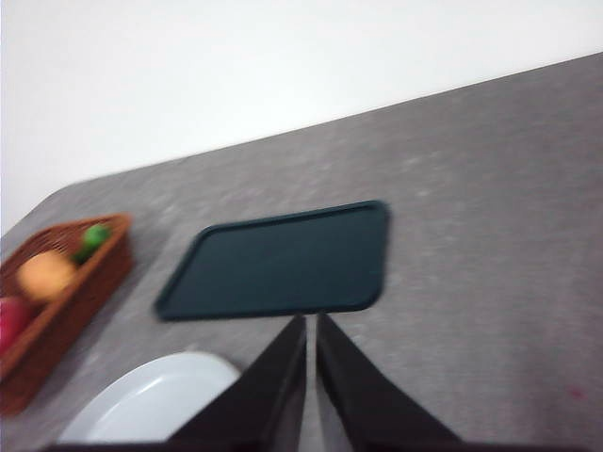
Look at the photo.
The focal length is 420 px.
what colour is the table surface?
The table surface is grey.

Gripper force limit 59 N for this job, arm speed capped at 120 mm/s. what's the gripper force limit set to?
59 N

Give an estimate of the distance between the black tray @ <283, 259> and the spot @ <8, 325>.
approximately 31.4 cm

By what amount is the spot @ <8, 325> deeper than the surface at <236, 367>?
approximately 9.1 cm

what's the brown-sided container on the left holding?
The brown-sided container has rounded red, orange and green items in it.

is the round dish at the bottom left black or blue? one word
White

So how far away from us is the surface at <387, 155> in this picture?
approximately 58.4 cm

